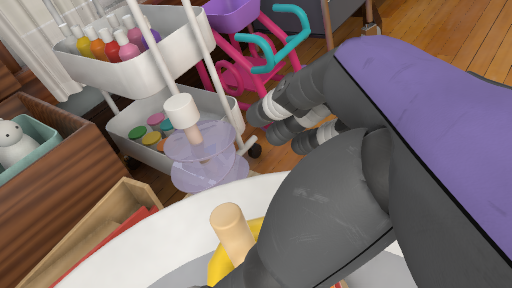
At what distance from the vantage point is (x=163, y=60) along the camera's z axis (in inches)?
30.37

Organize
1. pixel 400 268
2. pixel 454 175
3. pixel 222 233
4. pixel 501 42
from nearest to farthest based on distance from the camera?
pixel 454 175 → pixel 222 233 → pixel 400 268 → pixel 501 42

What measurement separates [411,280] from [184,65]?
0.69 m

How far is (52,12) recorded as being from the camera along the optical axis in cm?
94.7

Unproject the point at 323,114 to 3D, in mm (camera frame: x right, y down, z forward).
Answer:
(35, -15, 186)

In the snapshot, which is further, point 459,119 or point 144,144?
point 144,144

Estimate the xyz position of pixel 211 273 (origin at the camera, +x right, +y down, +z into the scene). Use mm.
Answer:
(-30, 88, 247)

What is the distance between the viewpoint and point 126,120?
1184mm

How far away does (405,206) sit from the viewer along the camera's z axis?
0.07 m

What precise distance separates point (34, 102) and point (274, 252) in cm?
96.2

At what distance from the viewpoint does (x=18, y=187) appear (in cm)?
64.6

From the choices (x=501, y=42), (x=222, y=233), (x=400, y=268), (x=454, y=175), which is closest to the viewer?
(x=454, y=175)

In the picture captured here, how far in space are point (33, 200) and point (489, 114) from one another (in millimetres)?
766

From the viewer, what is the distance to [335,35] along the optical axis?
1.61 meters

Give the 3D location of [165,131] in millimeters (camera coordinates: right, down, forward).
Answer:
(-275, -38, 1103)

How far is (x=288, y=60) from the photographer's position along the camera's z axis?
1.55 m

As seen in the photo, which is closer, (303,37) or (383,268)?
(383,268)

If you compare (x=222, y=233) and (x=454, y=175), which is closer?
(x=454, y=175)

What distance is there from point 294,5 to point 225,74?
353mm

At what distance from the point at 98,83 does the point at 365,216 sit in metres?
0.91

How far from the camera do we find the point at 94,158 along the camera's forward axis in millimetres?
743

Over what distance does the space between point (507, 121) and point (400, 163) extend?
0.74 inches

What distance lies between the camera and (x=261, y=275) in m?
0.10
